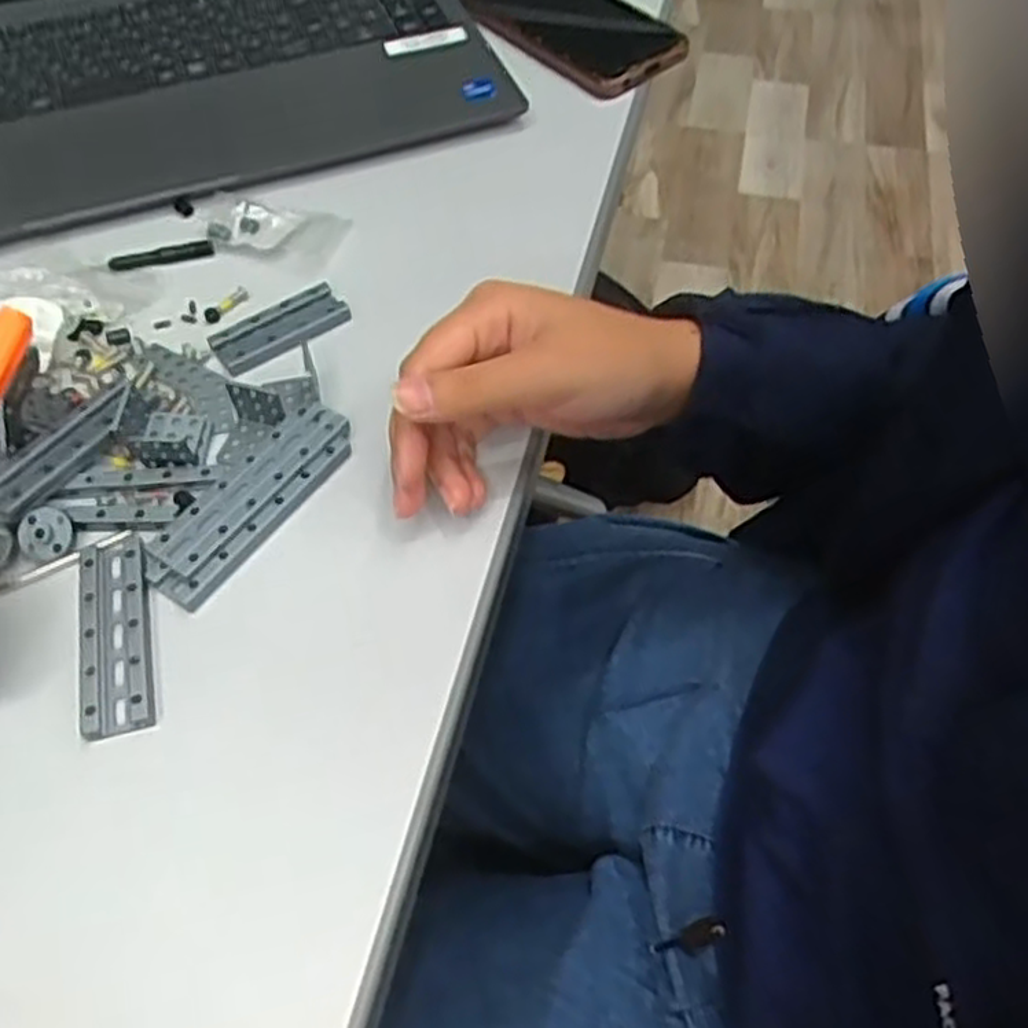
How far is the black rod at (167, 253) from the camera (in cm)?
47.3
